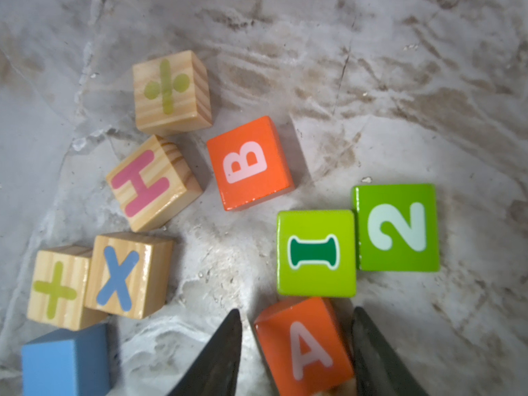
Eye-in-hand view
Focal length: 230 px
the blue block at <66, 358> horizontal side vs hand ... Left.
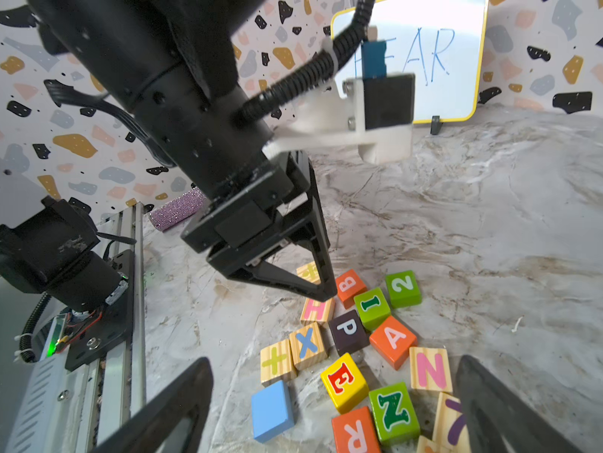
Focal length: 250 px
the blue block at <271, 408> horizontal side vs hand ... Left.
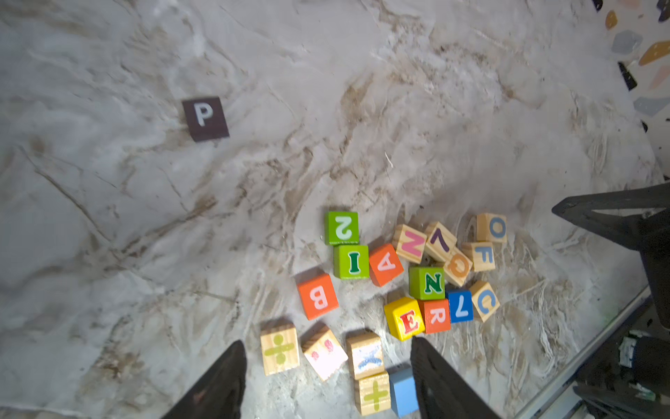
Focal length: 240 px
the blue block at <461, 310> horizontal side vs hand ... Right.
